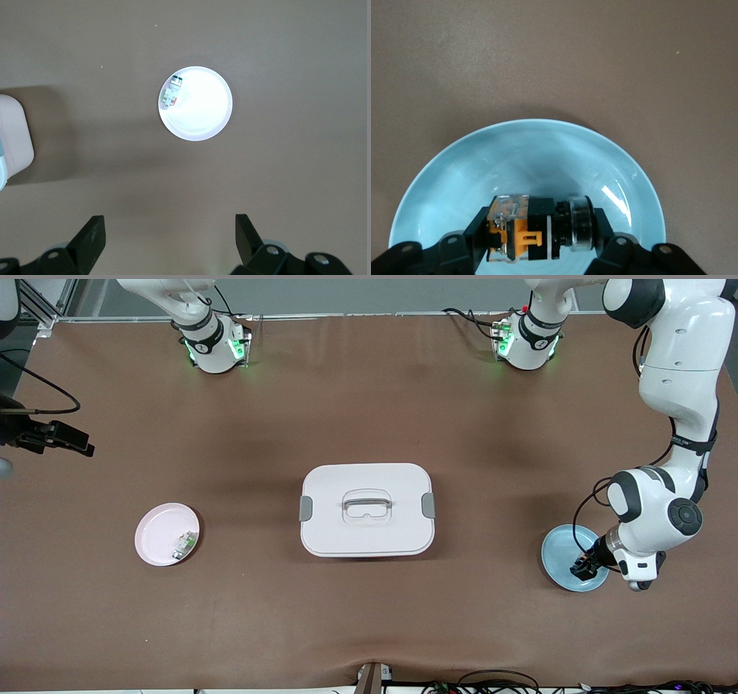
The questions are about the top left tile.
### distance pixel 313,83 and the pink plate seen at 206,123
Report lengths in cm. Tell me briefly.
Pixel 313,83 and the pink plate seen at 206,123 sit about 28.6cm from each other.

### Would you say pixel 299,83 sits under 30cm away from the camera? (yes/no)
no

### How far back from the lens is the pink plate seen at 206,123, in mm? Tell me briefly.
The pink plate seen at 206,123 appears at a camera distance of 577mm.

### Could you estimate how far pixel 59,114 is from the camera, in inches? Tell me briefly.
The camera is separated from pixel 59,114 by 22.6in.

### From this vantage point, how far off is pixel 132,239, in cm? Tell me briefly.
The distance from the camera to pixel 132,239 is 64.2cm.

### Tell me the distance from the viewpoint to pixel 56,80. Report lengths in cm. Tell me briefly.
The z-distance from the camera to pixel 56,80 is 55.7cm.

